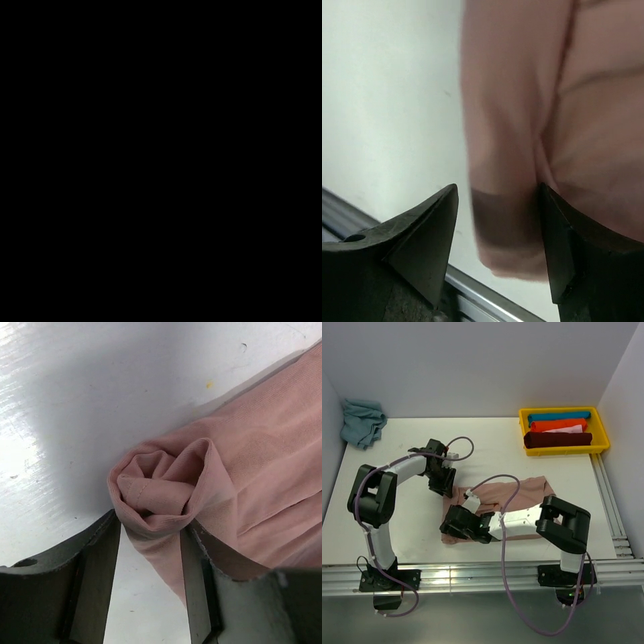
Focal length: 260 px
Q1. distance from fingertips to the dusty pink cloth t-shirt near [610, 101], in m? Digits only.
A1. 0.075

